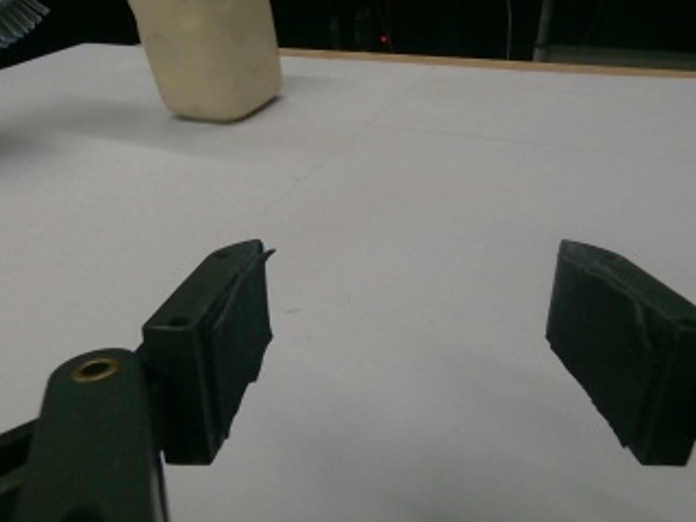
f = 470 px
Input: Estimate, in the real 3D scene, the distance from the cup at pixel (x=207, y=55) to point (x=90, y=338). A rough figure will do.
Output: 22 cm
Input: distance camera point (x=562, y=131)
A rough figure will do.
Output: Maybe 31 cm.
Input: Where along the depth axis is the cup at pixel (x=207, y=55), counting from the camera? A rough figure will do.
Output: Close to 34 cm.
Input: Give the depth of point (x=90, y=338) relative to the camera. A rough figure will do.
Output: Point (x=90, y=338) sits about 20 cm away.
